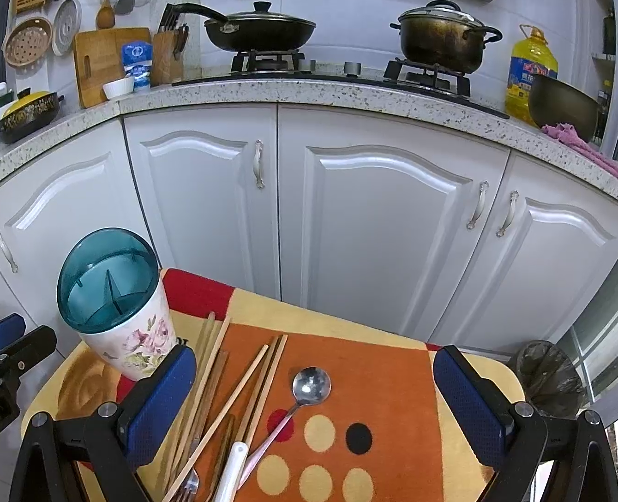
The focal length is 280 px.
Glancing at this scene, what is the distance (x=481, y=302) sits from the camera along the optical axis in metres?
0.609

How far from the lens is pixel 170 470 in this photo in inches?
7.45

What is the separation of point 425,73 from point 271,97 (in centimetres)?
44.6

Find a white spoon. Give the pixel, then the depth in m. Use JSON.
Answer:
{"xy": [223, 494], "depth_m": 0.175}

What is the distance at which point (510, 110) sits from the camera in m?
0.669

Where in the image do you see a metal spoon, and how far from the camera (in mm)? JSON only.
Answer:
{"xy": [311, 386], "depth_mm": 263}

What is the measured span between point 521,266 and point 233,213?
2.281 feet

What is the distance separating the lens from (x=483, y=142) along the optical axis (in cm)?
41.1

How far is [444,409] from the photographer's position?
25.5 cm

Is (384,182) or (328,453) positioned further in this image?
(384,182)

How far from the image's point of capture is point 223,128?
54.1 cm

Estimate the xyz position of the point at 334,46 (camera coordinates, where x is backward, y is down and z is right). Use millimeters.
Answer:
(-829, -740, 91)

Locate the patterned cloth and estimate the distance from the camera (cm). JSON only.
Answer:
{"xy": [377, 384], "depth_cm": 28.6}

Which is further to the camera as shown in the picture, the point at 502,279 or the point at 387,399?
the point at 502,279

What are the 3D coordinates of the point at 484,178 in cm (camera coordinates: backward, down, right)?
(-44.8, -14.1, 32.6)

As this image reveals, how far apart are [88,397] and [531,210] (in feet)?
2.596

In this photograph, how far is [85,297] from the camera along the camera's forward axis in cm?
24.2

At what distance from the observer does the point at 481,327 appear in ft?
2.155

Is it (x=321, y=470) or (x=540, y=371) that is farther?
(x=540, y=371)

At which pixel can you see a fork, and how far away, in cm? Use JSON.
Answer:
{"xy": [183, 494], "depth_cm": 17.1}

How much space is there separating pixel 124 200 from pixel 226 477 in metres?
0.753
